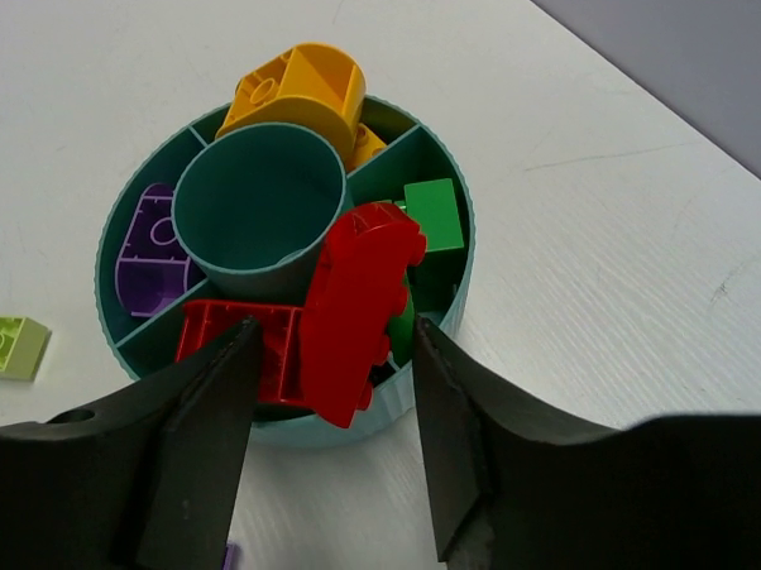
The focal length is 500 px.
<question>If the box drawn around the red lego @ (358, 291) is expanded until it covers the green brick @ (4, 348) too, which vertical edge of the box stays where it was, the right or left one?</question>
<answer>right</answer>
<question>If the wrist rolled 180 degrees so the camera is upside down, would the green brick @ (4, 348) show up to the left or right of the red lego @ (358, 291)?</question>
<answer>right</answer>
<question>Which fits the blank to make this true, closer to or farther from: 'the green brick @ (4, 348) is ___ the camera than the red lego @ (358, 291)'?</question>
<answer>farther from</answer>
